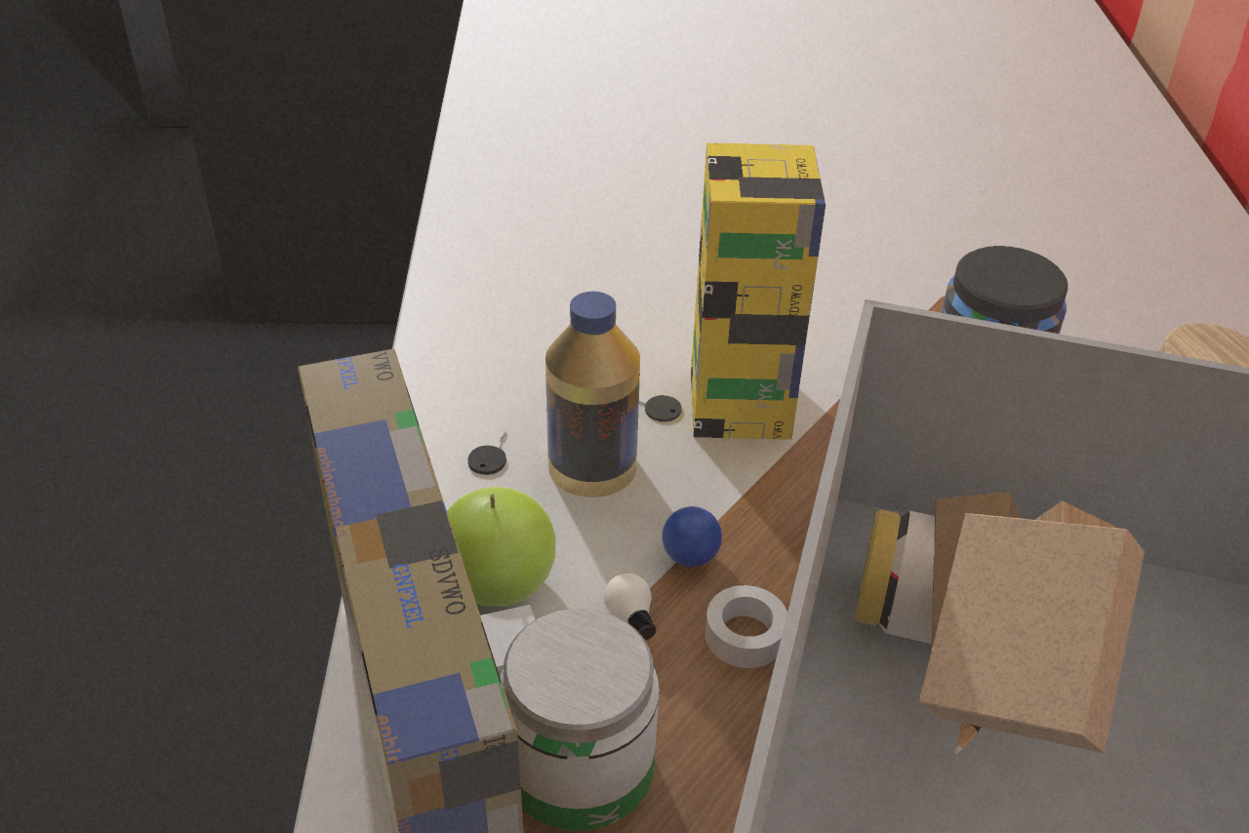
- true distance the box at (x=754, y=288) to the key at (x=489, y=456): 0.228 meters
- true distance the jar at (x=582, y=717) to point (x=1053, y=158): 0.875 meters
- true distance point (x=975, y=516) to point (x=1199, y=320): 0.507 meters
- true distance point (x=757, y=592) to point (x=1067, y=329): 0.420 meters
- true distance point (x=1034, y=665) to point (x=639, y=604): 0.254 meters
